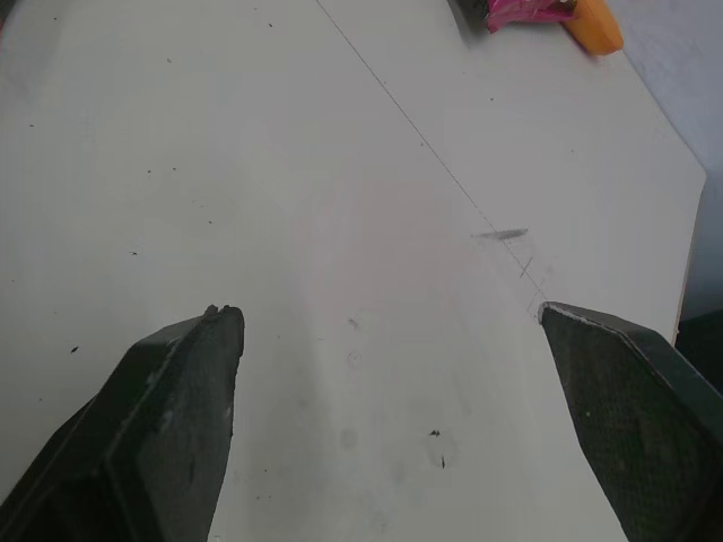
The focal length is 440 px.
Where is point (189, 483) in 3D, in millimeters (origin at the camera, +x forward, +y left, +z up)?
(67, 26, -32)

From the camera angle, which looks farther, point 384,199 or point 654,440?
point 384,199

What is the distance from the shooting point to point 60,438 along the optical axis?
5.8 cm

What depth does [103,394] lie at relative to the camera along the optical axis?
0.06 metres

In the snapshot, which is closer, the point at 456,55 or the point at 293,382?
the point at 293,382

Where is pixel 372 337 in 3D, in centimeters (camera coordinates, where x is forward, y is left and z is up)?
(18.0, -0.4, -2.6)

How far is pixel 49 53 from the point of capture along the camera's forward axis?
5.80 inches

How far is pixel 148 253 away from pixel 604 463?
0.13m

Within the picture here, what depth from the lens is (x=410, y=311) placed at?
7.73 inches

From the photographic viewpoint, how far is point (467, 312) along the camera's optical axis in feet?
0.71

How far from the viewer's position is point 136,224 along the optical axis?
0.14 m

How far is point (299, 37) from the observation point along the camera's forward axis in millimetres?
222

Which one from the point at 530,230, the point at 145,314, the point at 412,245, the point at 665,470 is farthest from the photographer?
the point at 530,230

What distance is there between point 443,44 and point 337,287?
21.3 cm

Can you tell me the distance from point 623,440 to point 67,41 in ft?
0.64

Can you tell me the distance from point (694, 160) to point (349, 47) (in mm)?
513

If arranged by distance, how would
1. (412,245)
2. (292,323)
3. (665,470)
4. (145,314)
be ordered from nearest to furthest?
1. (665,470)
2. (145,314)
3. (292,323)
4. (412,245)

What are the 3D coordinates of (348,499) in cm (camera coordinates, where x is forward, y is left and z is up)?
(15.0, 0.5, -7.7)

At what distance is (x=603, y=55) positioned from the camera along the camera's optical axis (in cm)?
49.1

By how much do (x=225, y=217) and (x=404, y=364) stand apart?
9.2cm

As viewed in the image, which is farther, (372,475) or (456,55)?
(456,55)

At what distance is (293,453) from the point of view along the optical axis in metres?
0.14

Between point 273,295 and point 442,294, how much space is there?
8.7 centimetres
